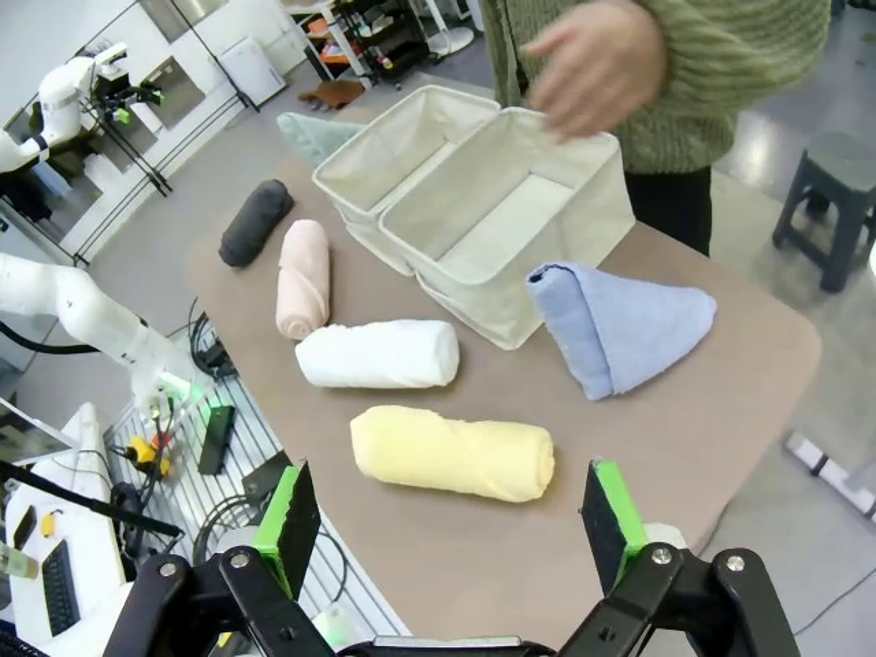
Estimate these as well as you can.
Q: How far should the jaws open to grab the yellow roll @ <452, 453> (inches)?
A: ~3.1 in
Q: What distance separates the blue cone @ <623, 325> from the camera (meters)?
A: ~0.481 m
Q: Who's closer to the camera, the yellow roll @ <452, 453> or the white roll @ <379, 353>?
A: the yellow roll
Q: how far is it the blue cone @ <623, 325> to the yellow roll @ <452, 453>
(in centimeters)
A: ~22.3 cm
